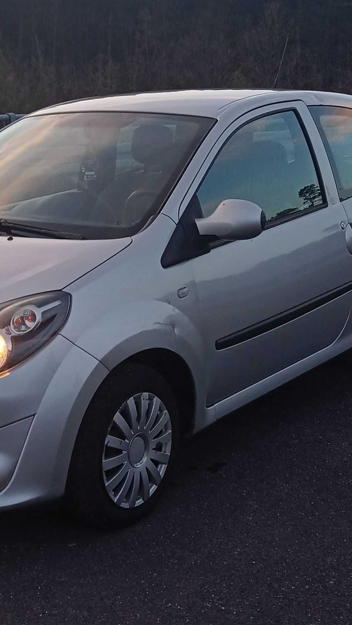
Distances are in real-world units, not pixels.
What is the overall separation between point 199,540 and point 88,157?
1.79m

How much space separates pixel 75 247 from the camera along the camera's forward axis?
3844 millimetres

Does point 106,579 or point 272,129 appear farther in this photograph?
point 272,129

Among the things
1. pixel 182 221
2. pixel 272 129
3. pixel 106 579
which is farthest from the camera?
pixel 272 129

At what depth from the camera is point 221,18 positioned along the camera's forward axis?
72583mm

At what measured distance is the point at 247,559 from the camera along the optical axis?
3.62 metres

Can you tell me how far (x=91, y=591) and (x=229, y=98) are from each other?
2466 millimetres

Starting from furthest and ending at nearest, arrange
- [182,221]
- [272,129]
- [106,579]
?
[272,129]
[182,221]
[106,579]

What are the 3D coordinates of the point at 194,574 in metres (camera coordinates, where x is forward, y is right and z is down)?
(3.50, 0.06, 0.89)

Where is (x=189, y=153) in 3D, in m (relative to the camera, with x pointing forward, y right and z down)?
(4.30, 0.06, -0.68)

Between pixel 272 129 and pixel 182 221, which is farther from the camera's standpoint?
pixel 272 129

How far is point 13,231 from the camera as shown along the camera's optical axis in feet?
13.5

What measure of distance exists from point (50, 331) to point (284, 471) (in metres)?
1.48

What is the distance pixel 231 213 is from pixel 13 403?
1.27 meters

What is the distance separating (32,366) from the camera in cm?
336

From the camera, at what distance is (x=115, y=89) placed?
44.6 m

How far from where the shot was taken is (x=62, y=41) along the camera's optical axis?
71.3 m

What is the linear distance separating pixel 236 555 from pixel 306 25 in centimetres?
7404

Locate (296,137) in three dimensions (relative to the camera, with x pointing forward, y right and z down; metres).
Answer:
(4.97, 0.59, -0.87)

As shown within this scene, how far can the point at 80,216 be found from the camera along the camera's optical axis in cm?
414

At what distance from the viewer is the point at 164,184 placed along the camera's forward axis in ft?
13.7

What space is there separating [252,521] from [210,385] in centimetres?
57

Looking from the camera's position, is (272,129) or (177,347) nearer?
(177,347)
